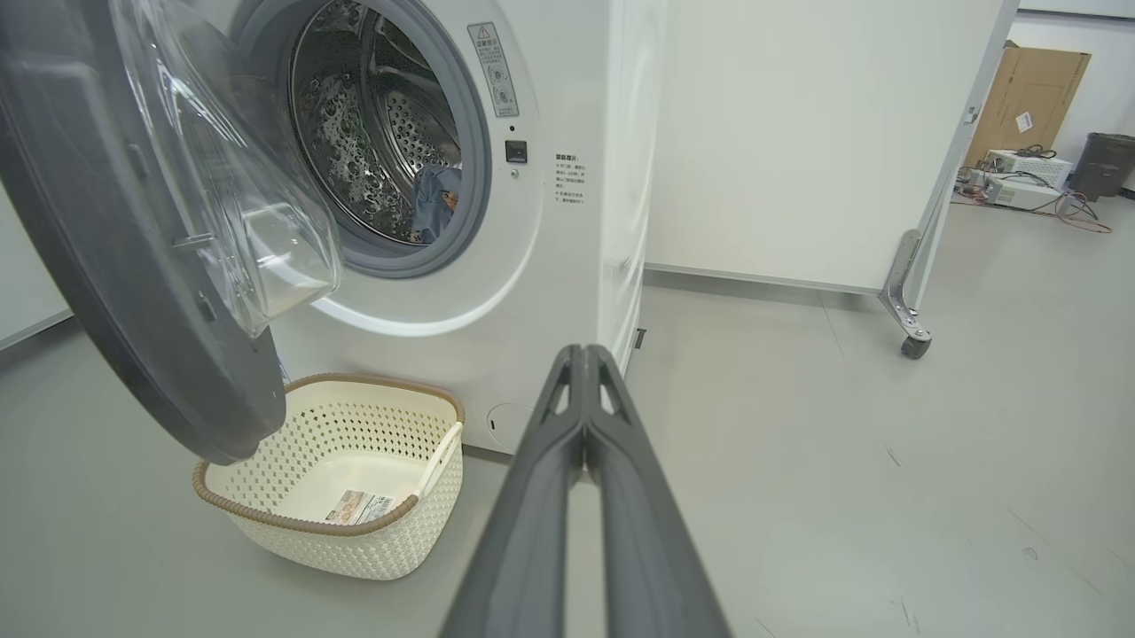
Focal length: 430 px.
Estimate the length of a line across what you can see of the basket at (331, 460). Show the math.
Actual size: about 25.7 cm
Edge pixels: (307, 564), (351, 375)
Apparent size = sqrt((351 - 307)^2 + (564 - 375)^2) = 194 px
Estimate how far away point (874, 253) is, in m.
0.988
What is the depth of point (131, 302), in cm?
20.8
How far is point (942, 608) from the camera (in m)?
0.504
